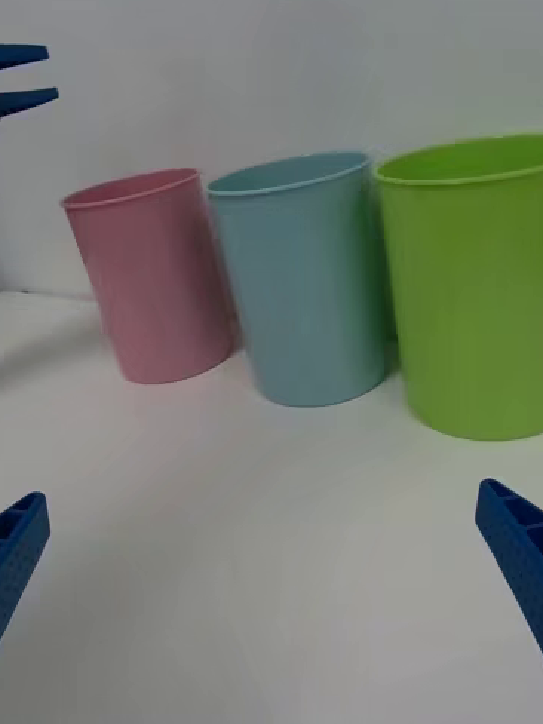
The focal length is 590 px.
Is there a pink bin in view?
Yes
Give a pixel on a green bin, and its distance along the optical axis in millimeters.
column 490, row 282, 409 millimeters
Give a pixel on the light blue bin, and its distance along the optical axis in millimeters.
column 301, row 276, 504 millimeters
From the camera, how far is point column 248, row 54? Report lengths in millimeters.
Somewhere near 584 millimeters.
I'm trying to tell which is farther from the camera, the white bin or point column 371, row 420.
I can't tell, because I don't see any white bin.
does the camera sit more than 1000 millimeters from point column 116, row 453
No
